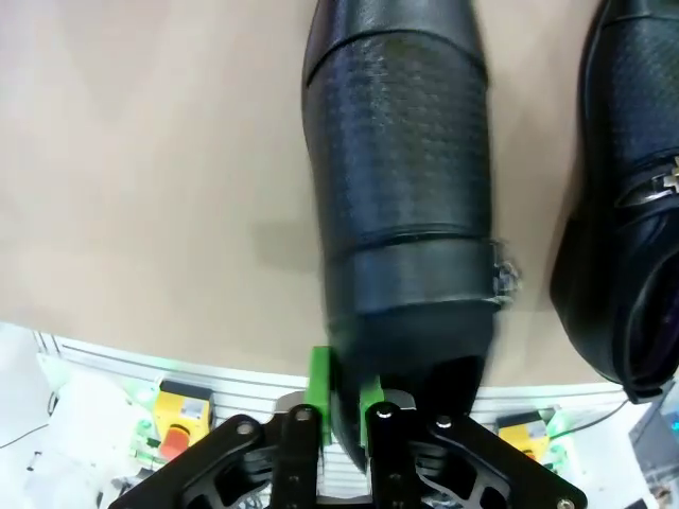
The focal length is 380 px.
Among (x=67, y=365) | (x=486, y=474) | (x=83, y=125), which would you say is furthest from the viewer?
(x=67, y=365)

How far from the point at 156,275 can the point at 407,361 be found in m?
0.19

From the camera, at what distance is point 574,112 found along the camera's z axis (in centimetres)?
17.7

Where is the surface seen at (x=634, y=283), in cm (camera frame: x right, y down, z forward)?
(14.0, 1.0, 14.5)

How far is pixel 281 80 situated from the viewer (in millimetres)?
176

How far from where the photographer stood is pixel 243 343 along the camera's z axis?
0.867ft

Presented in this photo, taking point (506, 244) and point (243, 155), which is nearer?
point (243, 155)

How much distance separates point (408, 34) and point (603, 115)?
12.3 cm

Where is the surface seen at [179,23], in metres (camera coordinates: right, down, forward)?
(-0.082, -0.122, 0.160)

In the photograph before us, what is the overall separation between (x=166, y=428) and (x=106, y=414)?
3.71 inches

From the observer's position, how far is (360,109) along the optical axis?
11.1 centimetres

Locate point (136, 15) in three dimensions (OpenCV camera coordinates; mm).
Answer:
(-108, -130, 155)

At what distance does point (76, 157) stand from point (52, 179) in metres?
0.03

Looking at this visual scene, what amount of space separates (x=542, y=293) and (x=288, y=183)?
18.1 centimetres

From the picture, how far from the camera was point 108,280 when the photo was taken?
0.24 meters

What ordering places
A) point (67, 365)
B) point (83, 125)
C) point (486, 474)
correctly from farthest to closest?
point (67, 365)
point (83, 125)
point (486, 474)

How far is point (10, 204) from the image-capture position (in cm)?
21.0

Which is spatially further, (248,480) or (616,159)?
(616,159)

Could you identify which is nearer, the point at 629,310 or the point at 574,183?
the point at 629,310

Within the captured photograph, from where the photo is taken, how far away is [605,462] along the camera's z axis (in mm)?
437

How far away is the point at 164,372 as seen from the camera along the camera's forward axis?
1.588ft

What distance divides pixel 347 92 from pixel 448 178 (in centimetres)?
4.1

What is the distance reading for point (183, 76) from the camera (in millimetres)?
174
